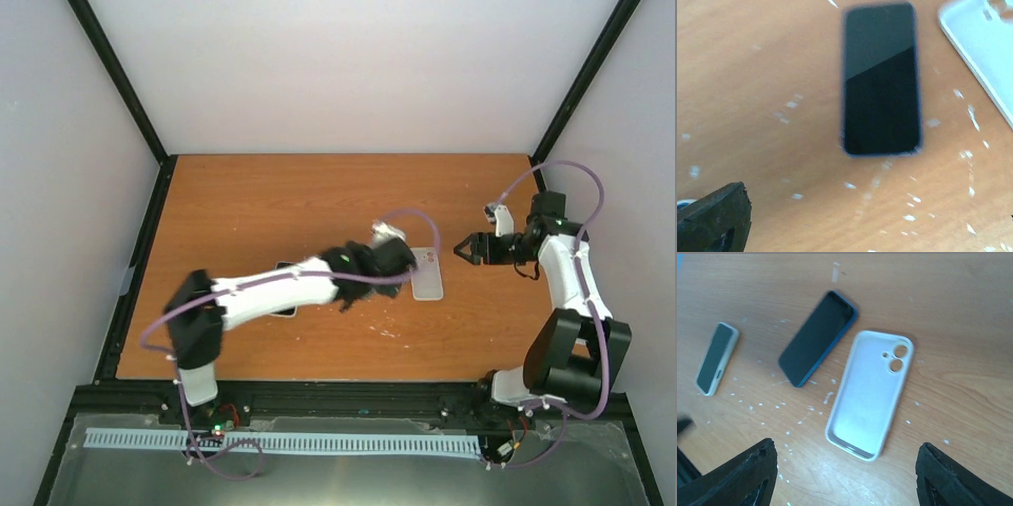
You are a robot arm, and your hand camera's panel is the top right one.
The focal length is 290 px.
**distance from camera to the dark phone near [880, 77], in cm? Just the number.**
26.6

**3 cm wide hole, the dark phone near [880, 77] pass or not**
No.

